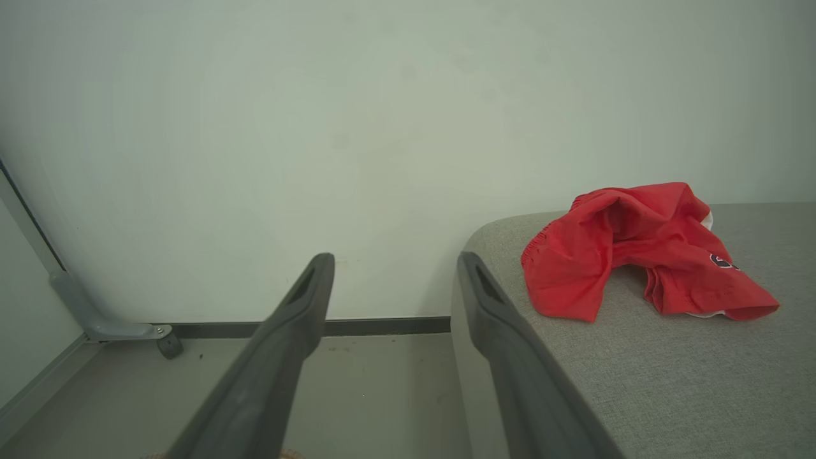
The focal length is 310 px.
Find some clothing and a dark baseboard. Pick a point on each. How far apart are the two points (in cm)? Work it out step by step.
Clothing: pixel (627, 225), depth ≈ 29.8 cm
Dark baseboard: pixel (412, 326), depth ≈ 78.0 cm
Difference in the image plane ≈ 29.0 cm
Depth difference = 78.0 − 29.8 = 48.2 cm
Distance = √(difference in the image plane² + depth difference²) = √(29.0² + 48.2²) = 56.3 cm
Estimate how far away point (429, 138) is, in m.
0.551
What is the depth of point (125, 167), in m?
0.580
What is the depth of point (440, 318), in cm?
77.0
